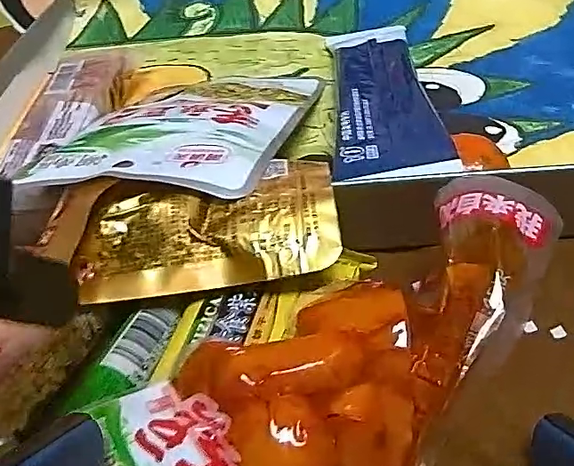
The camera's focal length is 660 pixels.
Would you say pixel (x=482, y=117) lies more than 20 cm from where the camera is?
yes
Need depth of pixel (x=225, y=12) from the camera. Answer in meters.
0.416 m
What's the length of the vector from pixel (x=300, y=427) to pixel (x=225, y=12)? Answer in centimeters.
33.1 cm
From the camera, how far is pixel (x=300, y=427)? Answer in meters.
0.147 m
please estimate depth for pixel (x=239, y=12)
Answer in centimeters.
41.4 cm
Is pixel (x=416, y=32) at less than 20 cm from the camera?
no
